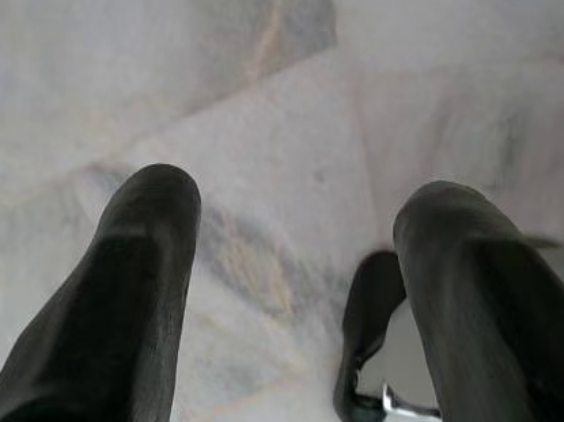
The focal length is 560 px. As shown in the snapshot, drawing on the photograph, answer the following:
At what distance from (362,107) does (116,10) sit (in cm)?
32.3

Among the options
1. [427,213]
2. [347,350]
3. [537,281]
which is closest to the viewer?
[537,281]

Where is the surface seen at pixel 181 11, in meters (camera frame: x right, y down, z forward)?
(-0.122, -0.243, 0.652)

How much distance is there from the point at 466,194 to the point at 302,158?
1.805 feet

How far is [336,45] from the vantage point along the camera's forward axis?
646 mm

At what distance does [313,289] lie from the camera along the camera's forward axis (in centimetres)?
63.8

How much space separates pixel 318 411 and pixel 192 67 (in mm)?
427

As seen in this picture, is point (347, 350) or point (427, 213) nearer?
point (427, 213)

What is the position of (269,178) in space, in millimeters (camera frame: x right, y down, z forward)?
(-14, -38, 642)

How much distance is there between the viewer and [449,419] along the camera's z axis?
8.7cm

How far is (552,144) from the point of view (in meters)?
0.641

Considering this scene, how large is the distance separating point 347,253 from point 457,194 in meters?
0.548

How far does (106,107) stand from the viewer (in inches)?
25.65

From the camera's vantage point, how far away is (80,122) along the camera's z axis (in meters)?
0.652

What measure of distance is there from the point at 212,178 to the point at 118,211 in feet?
1.845

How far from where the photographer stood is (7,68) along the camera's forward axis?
65.8 centimetres

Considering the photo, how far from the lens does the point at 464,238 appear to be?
7.9 cm

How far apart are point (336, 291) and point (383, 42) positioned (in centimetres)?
29.7

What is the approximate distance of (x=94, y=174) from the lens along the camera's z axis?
650 millimetres

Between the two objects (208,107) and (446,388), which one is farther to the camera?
(208,107)

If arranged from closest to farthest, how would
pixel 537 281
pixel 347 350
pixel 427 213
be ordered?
pixel 537 281, pixel 427 213, pixel 347 350

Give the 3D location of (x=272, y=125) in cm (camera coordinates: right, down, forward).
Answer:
(-1.1, -10.1, 64.4)

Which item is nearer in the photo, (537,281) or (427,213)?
(537,281)
